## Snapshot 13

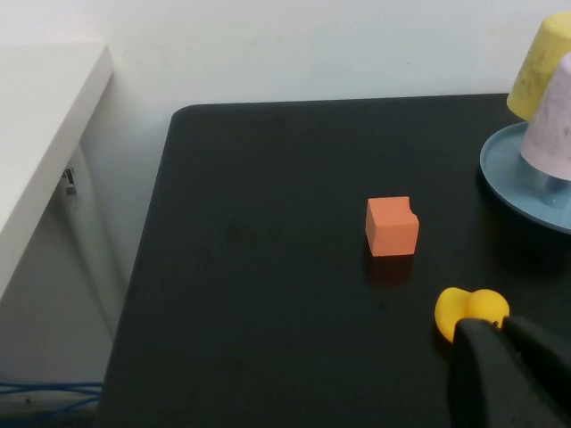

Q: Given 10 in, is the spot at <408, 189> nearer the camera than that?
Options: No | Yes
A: No
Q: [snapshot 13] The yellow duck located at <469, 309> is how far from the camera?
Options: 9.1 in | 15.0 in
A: 15.0 in
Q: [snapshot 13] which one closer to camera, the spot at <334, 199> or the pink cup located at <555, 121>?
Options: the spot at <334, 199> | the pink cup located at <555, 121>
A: the pink cup located at <555, 121>
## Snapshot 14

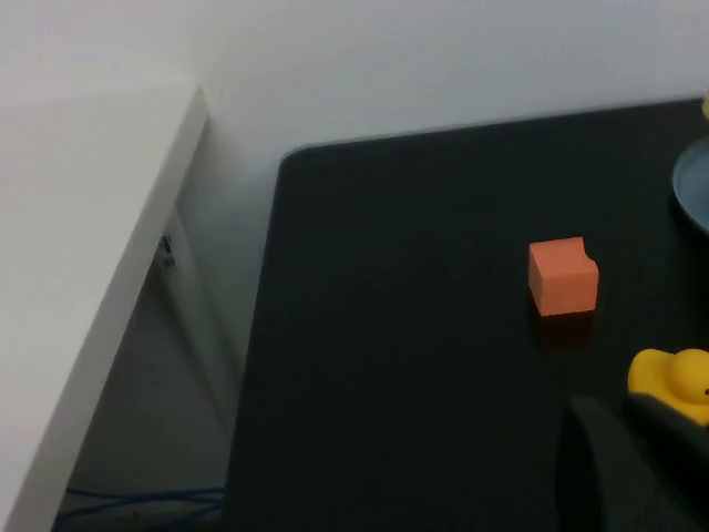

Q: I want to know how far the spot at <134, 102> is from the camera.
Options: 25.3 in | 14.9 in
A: 25.3 in
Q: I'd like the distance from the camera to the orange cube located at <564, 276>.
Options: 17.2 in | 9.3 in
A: 17.2 in
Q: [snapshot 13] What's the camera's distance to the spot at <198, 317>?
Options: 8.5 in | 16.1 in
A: 16.1 in
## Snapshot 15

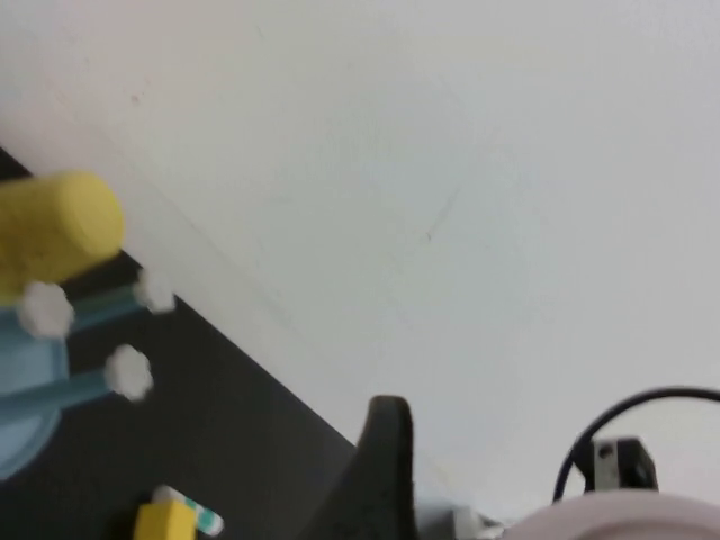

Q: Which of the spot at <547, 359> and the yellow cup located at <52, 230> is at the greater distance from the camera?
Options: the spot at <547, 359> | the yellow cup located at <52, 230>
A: the spot at <547, 359>
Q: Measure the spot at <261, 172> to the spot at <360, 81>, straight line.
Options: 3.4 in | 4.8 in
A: 4.8 in
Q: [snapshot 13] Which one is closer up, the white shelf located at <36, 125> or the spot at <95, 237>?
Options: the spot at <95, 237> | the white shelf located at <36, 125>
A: the white shelf located at <36, 125>
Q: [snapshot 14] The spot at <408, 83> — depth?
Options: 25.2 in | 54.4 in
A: 25.2 in
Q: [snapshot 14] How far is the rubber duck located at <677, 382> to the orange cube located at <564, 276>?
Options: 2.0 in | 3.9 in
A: 3.9 in
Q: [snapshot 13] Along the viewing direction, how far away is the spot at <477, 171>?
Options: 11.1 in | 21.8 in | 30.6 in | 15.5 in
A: 21.8 in
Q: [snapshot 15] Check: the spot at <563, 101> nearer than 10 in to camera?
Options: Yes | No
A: No
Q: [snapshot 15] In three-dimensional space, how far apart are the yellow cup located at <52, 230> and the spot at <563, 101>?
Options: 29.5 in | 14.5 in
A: 14.5 in
